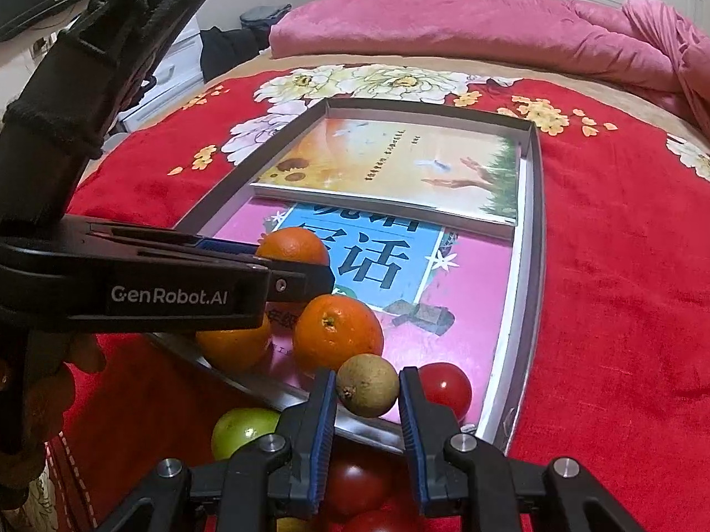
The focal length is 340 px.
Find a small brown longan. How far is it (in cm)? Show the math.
Pixel: (368, 383)
Endpoints: (367, 353), (367, 418)
Size in pixels = 418 − 353 = 65 px
Real size ≈ 2.2 cm
Distance = focal length × real size / size in pixels = 340 × 2.2 / 65 = 11.5 cm
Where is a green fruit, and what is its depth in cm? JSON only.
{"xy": [243, 432], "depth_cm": 11.4}
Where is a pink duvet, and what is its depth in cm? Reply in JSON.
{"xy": [485, 29], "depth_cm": 48.5}
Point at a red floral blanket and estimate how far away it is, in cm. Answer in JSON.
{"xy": [651, 318], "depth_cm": 15.4}
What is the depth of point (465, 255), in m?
0.21
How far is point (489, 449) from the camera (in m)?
0.07
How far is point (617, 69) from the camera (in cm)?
42.1
